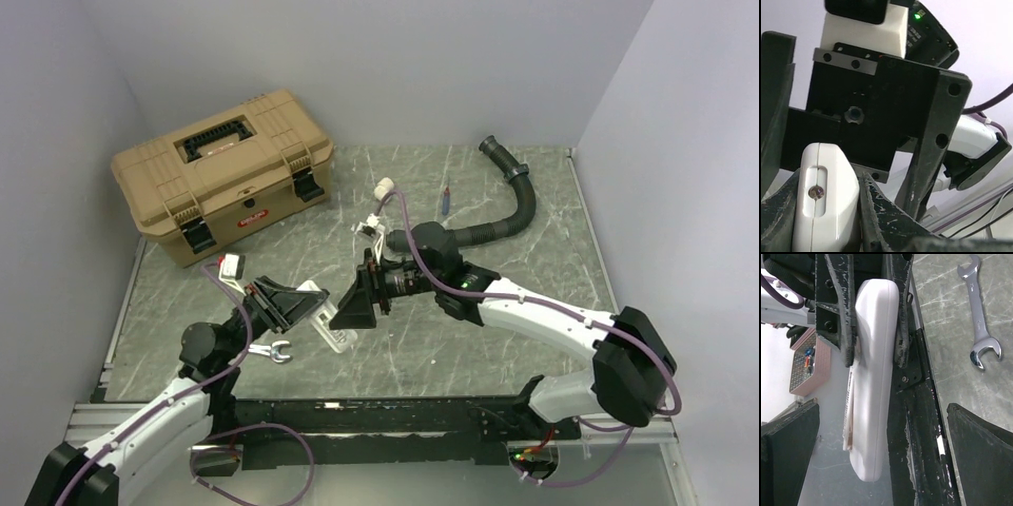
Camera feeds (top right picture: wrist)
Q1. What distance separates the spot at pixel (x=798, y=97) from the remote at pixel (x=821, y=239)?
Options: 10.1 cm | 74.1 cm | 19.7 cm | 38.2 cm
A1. 74.1 cm

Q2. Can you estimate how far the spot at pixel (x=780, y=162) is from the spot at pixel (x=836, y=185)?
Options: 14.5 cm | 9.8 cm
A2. 14.5 cm

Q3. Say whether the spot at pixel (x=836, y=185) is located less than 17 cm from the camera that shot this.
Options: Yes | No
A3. Yes

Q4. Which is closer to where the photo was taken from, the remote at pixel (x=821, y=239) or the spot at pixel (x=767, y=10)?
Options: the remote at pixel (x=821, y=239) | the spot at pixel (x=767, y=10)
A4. the remote at pixel (x=821, y=239)

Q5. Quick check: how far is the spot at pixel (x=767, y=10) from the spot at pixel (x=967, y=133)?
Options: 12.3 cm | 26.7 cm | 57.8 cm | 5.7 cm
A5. 57.8 cm

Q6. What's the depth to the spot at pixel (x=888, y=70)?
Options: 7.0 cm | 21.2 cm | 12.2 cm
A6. 21.2 cm

